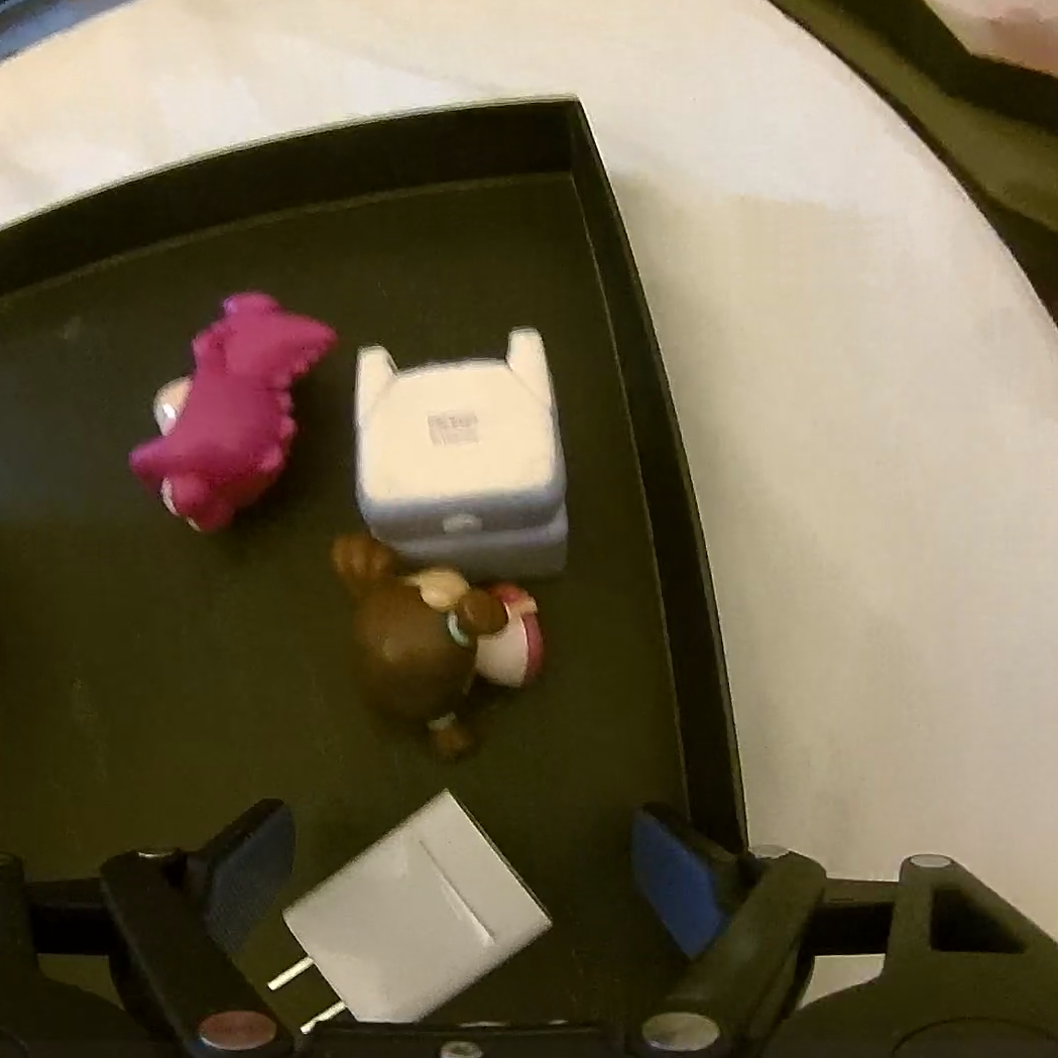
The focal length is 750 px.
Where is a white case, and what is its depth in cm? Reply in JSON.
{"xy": [461, 452], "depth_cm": 14.8}
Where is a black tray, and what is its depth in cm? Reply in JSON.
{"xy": [653, 370], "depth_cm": 16.4}
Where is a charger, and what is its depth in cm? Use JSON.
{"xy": [421, 925], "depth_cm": 14.3}
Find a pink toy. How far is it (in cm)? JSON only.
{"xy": [237, 412], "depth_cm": 17.4}
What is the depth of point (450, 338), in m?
0.21
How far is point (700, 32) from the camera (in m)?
0.27
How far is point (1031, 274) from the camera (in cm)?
27.0
